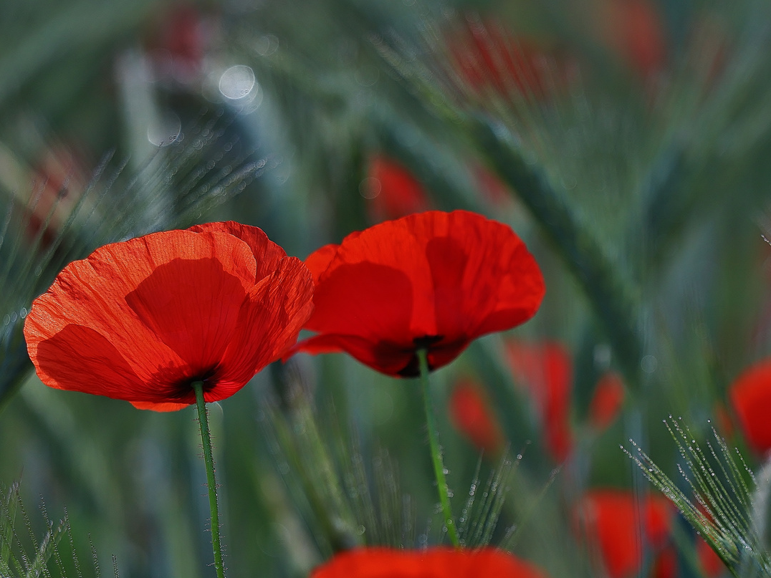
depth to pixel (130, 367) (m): 0.363
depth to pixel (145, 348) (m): 0.363
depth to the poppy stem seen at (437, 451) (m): 0.362
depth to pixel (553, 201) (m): 0.492
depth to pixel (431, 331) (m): 0.388
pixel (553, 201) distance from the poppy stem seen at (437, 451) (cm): 15.8
